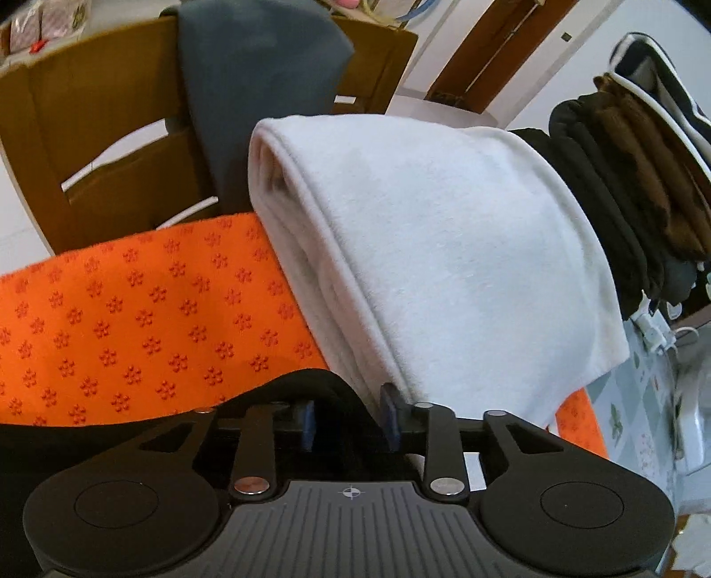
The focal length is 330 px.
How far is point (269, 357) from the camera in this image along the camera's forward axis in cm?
19.4

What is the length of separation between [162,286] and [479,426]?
0.613 feet

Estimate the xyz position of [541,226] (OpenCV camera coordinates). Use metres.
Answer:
(0.142, -0.061, 0.214)

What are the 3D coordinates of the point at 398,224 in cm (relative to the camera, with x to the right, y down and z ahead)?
(2.5, -4.4, 16.8)

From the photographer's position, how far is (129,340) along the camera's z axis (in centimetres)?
16.2

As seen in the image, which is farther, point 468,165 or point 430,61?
point 430,61

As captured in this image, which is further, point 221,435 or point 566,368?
point 566,368

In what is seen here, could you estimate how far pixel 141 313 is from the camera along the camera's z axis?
0.562ft

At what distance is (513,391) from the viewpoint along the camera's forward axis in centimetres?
17.6

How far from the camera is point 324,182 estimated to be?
6.29 inches

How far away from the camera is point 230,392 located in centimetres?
17.6

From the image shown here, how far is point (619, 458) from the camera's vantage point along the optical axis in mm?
308

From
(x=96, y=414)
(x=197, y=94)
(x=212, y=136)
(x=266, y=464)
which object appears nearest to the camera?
(x=266, y=464)

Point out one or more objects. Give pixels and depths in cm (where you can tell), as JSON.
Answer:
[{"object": "orange dotted mat", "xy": [133, 320], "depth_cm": 16.8}, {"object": "folded white cloth", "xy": [445, 267], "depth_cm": 17.2}, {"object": "black garment", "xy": [307, 387]}, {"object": "grey garment", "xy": [258, 67], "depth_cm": 20.9}]

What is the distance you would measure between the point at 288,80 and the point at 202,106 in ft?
0.241

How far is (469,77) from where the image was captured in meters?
2.537

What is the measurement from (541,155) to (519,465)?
280mm

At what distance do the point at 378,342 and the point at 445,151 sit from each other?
15.4 centimetres
